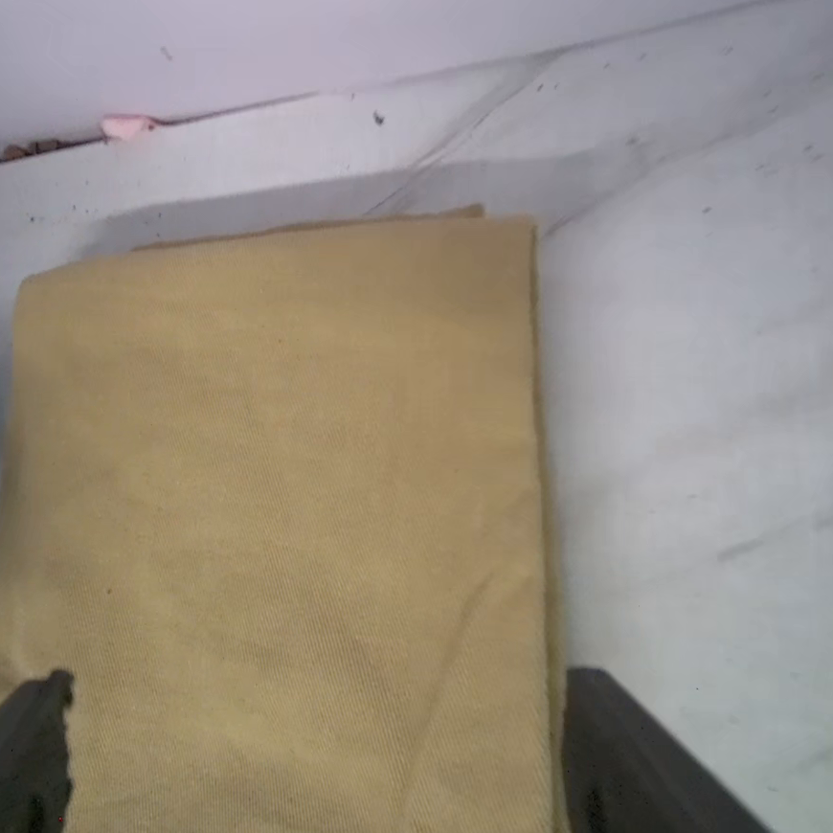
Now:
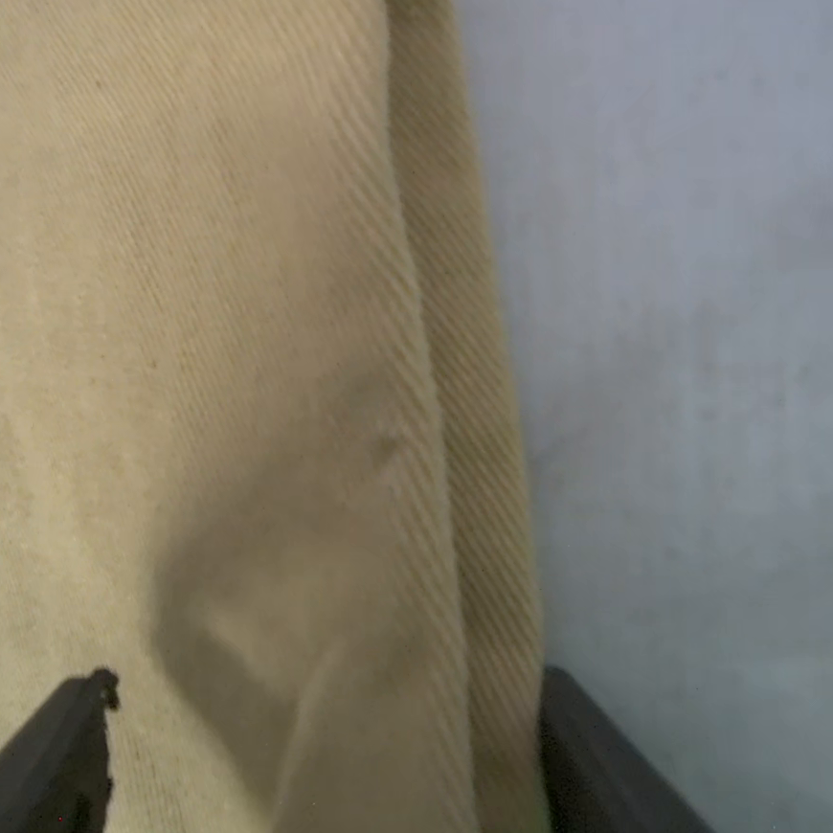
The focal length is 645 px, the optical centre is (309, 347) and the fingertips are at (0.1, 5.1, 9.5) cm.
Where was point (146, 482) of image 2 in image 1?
[385, 510]
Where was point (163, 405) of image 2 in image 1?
[400, 476]
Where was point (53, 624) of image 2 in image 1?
[298, 586]
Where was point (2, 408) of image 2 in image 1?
[278, 467]
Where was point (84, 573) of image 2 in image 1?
[332, 557]
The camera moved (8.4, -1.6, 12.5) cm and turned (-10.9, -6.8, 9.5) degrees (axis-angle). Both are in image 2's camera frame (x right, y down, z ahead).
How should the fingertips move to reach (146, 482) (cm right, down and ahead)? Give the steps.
Same point in image 1: (385, 510)
Lens distortion: small
Without the rotation = (385, 510) rotated by (10.9, 6.8, -9.5) degrees = (477, 366)
Shift in x = 477 - 146 = 331 px
Pixels from centre = 477 - 309 = 168 px
Depth = (focal length · move right - pixels from centre · move ahead) / shift = (645 · 8.4 - 168 · 12.5) / 331 = (5418 - 2100) / 331 = 3318 / 331 = 10.0 cm
Right of the camera ≈ -2.5 cm
Down from the camera ≈ 1.9 cm
Offset = (right, down, depth) - fingertips = (-2.5, 1.9, 10.0) - (0.1, 5.1, 9.5) = (-2.6, -3.2, 0.5) cm
Would closing now pinch that exact spot? no
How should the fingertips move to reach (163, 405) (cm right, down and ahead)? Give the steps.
Same point in image 1: (400, 476)
Lens distortion: small
Without the rotation = (400, 476) rotated by (10.9, 6.8, -9.5) degrees = (488, 330)
Shift in x = 488 - 163 = 325 px
Pixels from centre = 488 - 309 = 179 px
Depth = (focal length · move right - pixels from centre · move ahead) / shift = (645 · 8.4 - 179 · 12.5) / 325 = (5418 - 2237.5) / 325 = 3180.5 / 325 = 9.8 cm
Right of the camera = (x - centre x) · depth / focal length = (163 - 309) · 9.8 / 645 = -2.2 cm
Down from the camera = (y - centre y) · depth / focal length = (405 - 347) · 9.8 / 645 = 0.9 cm
Offset = (right, down, depth) - fingertips = (-2.2, 0.9, 9.8) - (0.1, 5.1, 9.5) = (-2.3, -4.2, 0.3) cm
Would closing now pinch that exact spot? no
